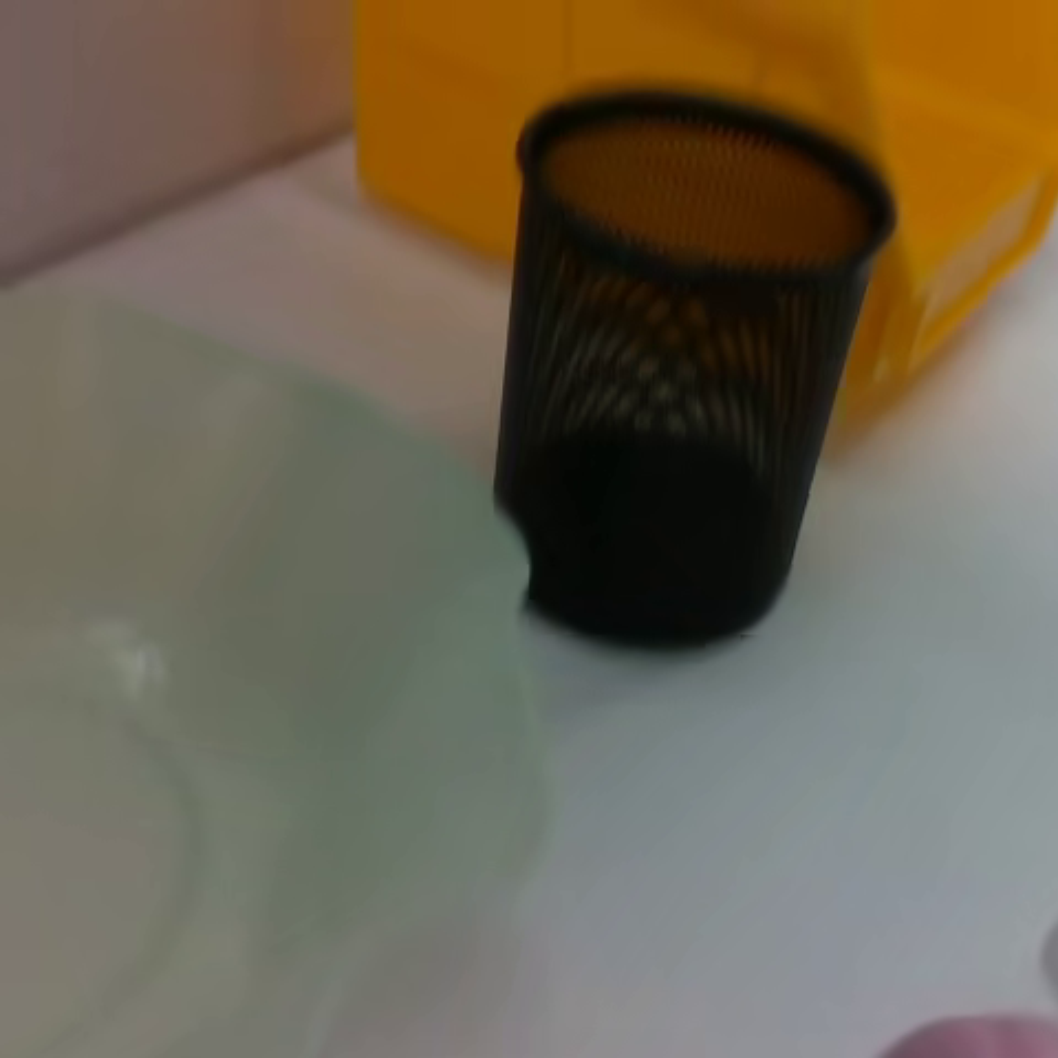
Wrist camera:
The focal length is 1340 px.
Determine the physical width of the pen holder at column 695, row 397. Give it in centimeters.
7.5
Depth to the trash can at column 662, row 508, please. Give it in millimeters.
304
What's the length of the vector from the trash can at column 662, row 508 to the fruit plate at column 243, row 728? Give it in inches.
4.0
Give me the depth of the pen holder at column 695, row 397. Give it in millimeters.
287
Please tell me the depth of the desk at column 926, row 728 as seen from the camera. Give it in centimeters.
32.4
